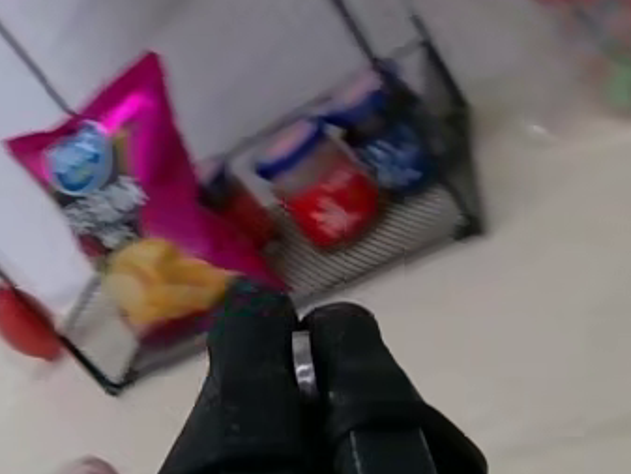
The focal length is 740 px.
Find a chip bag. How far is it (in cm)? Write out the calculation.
Pixel: (118, 173)
Edge pixels: (86, 109), (198, 316)
Apparent span = √((198 - 86)² + (316 - 109)²) = 235 px
Real span ≈ 16.6 cm
Distance = focal length · real span / apparent span = 740 · 16.6 / 235 = 52.3 cm
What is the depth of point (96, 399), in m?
0.593
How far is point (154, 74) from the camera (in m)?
0.488
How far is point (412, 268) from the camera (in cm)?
44.4
